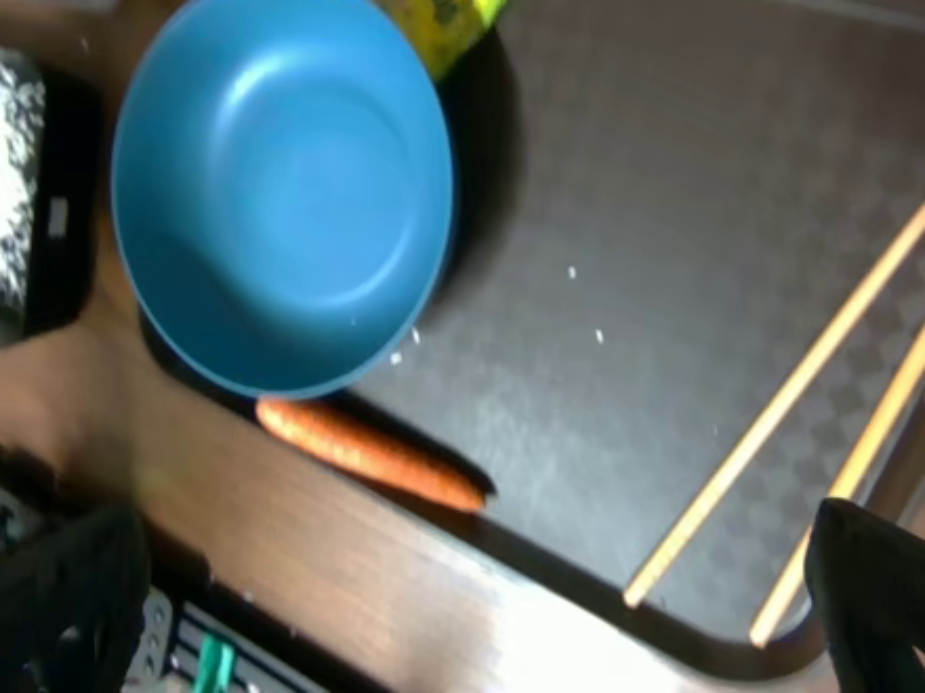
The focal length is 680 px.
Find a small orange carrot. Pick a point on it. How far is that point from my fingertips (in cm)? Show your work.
Where the fingertips would meet: at (459, 562), depth ≈ 9.5 cm
Small orange carrot: at (305, 423), depth ≈ 36.0 cm
Ahead = object depth − fingertip depth = 36.0 − 9.5 = 26.5 cm
Right of the fingertips ≈ -8.1 cm
Down from the fingertips ≈ 2.4 cm
Distance = √(ahead² + right² + down²) = √(26.5² + (-8.1)² + 2.4²) = 27.8 cm
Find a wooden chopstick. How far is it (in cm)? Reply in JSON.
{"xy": [879, 274], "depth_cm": 27.4}
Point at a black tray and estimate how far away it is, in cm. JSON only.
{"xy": [726, 95], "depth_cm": 28.9}
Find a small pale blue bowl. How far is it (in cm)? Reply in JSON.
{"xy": [282, 156], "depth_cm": 37.4}
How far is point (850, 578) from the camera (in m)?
0.085
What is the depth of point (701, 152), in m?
0.295
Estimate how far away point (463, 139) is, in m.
0.337
